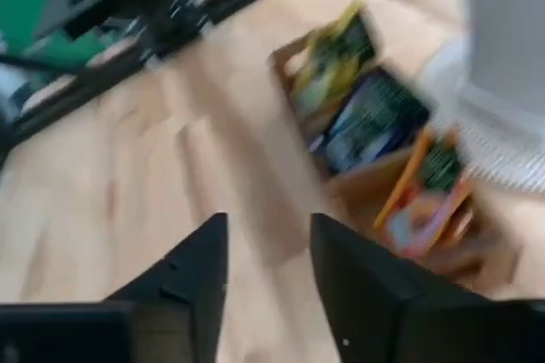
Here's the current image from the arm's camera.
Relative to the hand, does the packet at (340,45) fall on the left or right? Right
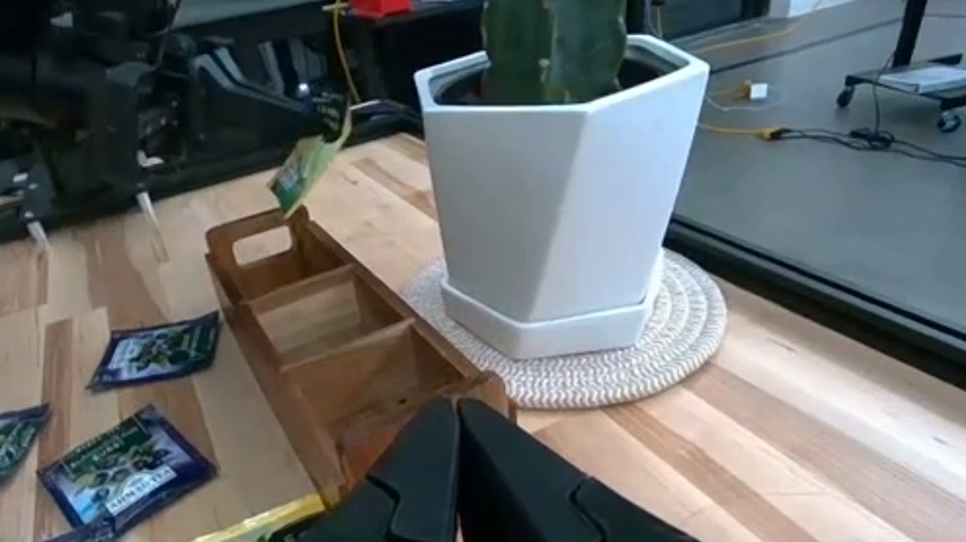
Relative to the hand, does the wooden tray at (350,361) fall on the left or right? Left
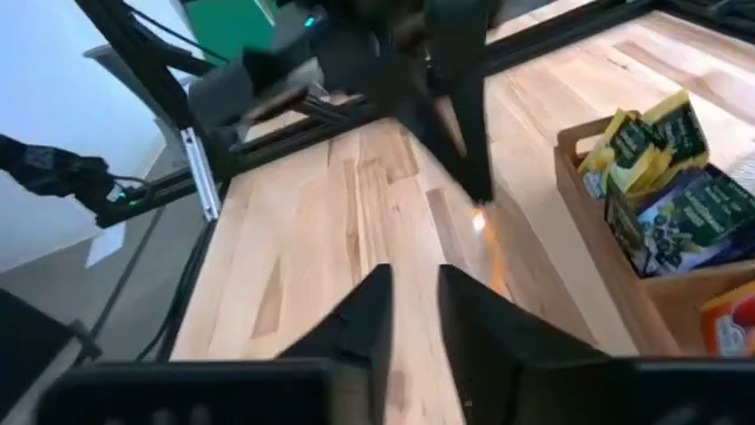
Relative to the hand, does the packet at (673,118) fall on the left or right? Right
